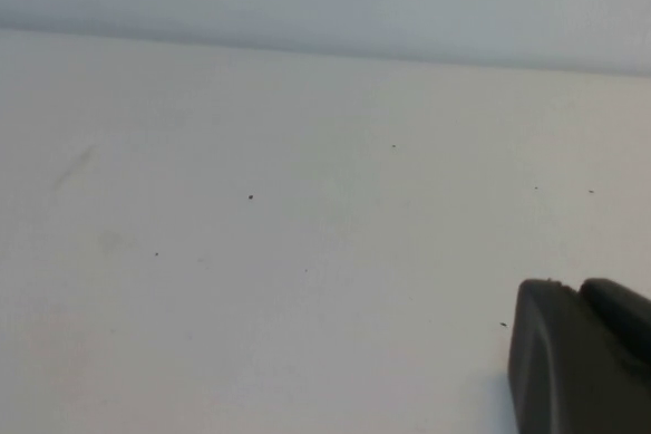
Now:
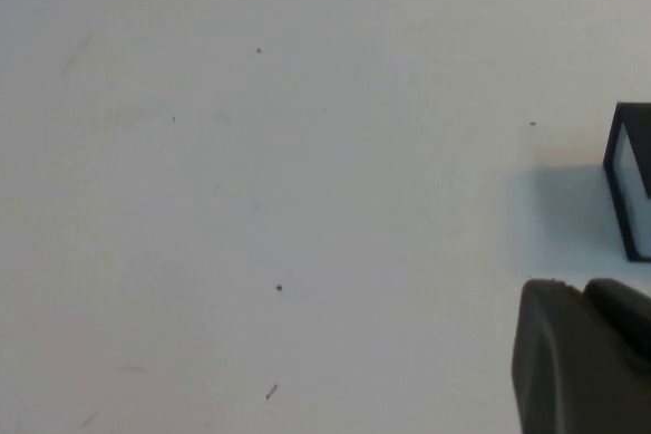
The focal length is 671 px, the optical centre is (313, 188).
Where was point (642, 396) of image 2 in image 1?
on the gripper
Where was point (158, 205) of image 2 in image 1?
[124, 347]
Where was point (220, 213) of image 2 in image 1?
[185, 366]
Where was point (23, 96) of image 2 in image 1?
[10, 207]
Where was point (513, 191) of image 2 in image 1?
[479, 393]
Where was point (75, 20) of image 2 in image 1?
[77, 139]
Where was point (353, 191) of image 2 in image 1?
[323, 365]
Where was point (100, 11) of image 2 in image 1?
[103, 135]
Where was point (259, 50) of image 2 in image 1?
[250, 201]
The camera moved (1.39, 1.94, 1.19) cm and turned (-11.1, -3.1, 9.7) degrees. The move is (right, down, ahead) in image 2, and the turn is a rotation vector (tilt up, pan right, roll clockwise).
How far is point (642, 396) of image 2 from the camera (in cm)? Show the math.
Match in image 1: it moves with the camera, so can't triangulate
Depth ≈ 7.7 cm
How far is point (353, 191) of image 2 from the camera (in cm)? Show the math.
Match in image 1: (323, 365)
Lens distortion: small
Corrected for the turn = (323, 365) rotated by (11.1, 3.1, -9.7) degrees = (377, 225)
Parallax in y = 225 − 191 = 34 px
Pixels from centre = 225 − 188 = 37 px
Depth = (focal length × move down − pixels from centre × move ahead) / parallax = (671 × 1.94 − 37 × 1.19) / 34 = (1301.74 − 44.03) / 34 = 1257.71 / 34 = 37.0 cm
